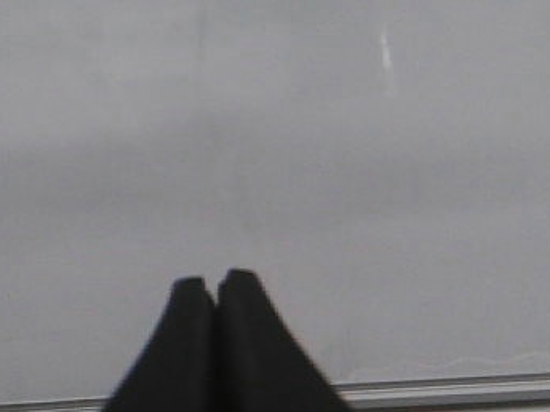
What's the camera's distance to pixel (514, 48)? Roughly 241 millimeters
By what amount is pixel (485, 404) deeper than pixel (382, 133)? Roughly 157 millimeters
Quick one: pixel (245, 299) or pixel (290, 43), which is farther out from the camera? Pixel (290, 43)
Looking at this photo, what's the depth of pixel (478, 195)? Roughly 288 millimeters
